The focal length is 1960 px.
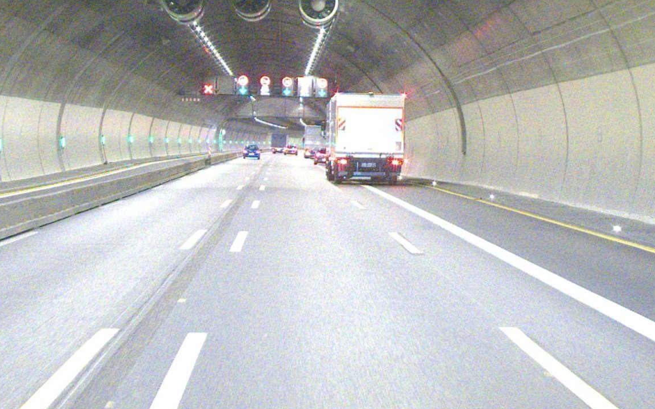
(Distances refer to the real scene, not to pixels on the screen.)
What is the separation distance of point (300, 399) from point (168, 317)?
209 inches

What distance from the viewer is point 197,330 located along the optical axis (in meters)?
15.6

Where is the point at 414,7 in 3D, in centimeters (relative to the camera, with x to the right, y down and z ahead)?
(313, -710, 7102)

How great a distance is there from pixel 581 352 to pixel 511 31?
4094 cm

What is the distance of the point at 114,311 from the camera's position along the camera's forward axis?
1735 cm

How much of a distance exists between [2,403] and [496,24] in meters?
45.8

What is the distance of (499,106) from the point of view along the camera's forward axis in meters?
68.0

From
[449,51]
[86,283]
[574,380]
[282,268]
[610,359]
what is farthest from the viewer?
[449,51]

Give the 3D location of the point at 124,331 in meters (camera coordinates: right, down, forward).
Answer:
(-1.60, 1.00, 15.43)

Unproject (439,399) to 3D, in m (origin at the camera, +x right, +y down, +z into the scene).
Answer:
(0.67, 1.15, 11.68)

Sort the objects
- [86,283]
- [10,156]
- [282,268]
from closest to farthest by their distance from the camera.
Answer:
[86,283], [282,268], [10,156]

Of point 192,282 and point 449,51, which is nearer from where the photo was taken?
point 192,282

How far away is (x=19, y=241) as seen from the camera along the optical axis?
2887 centimetres

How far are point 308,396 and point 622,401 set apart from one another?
187cm

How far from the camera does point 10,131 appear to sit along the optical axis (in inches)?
2604

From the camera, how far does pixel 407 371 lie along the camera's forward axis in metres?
13.1

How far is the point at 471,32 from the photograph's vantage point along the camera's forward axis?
6380 centimetres

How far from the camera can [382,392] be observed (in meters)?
12.0

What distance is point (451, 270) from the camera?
2345 centimetres

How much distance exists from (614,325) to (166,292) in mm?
4948

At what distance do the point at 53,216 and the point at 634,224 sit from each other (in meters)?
10.4

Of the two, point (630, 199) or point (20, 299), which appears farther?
point (630, 199)

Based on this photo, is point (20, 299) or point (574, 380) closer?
point (574, 380)
